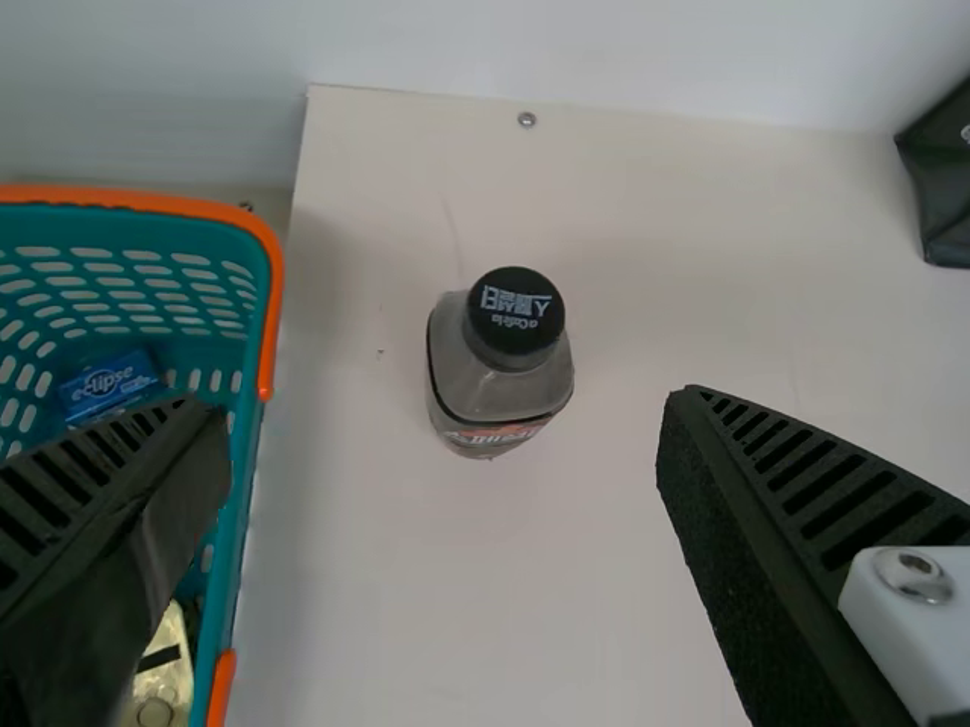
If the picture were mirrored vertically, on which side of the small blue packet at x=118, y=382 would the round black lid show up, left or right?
Right.
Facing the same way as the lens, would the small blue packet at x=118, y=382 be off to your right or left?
Left.
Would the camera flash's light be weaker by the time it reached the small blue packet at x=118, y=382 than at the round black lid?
Yes.
